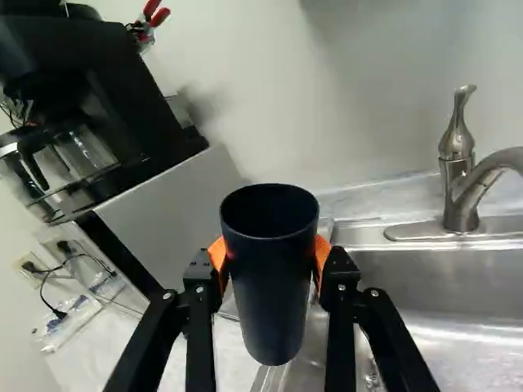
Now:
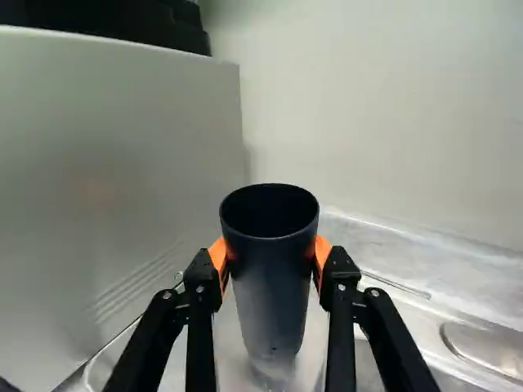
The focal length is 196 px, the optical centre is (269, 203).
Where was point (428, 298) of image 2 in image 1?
[378, 220]
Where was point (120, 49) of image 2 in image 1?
[181, 166]
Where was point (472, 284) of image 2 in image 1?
[400, 200]
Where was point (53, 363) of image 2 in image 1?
hidden
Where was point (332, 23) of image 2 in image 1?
[260, 101]
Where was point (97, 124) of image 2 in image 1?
[184, 197]
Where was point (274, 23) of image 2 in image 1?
[233, 110]
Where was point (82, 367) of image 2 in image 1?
hidden
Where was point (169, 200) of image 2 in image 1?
[218, 219]
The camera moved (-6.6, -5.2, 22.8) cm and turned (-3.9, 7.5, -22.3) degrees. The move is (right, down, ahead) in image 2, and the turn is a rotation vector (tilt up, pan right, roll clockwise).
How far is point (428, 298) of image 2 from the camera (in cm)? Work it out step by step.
In image 1: (378, 220)
Lens distortion: small
With the camera's turn undone = (378, 220) rotated by (3.9, -7.5, 22.3) degrees = (335, 239)
Shift in x = 335 - 428 = -93 px
Pixels from centre = 335 - 269 = 66 px
Depth = (focal length * move right - pixels from centre * move ahead) / shift = (196 * (-6.6) - 66 * 22.8) / (-93) = (-1293.6 - 1504.8) / (-93) = -2798.4 / (-93) = 30.1 cm
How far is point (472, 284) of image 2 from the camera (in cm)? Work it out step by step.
In image 1: (400, 200)
Lens distortion: too large to triangulate
Estimated depth ~ 28.6 cm
